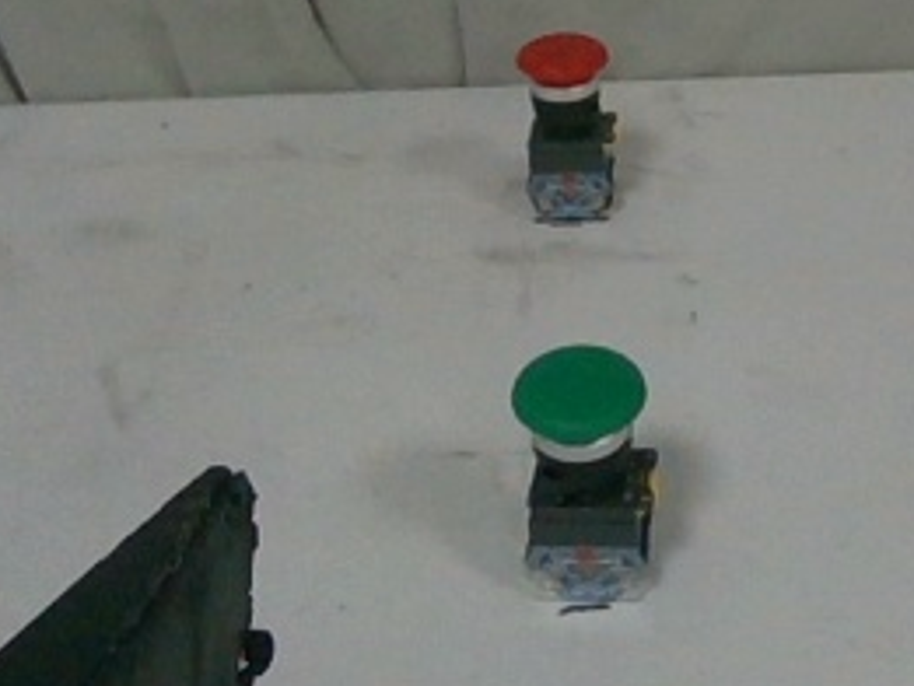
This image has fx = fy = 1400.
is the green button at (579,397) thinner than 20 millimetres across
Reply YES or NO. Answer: NO
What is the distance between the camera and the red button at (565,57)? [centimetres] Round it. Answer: 58 centimetres or so.
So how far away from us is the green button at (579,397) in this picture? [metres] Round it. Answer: Somewhere near 0.40 metres.
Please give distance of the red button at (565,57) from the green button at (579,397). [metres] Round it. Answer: Close to 0.21 metres.
